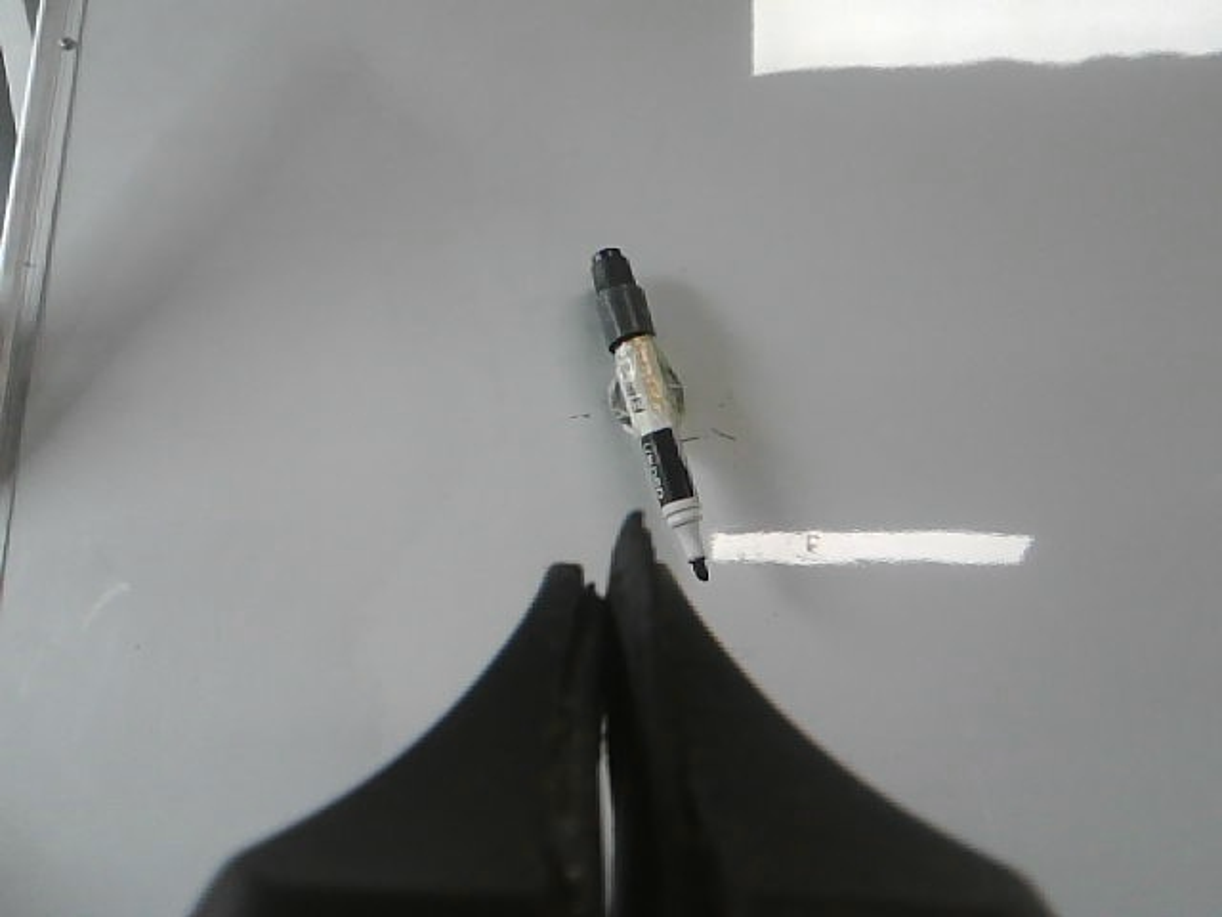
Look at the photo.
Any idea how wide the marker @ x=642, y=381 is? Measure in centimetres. Roughly 1.8 centimetres.
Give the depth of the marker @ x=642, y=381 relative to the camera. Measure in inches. Roughly 14.2 inches.
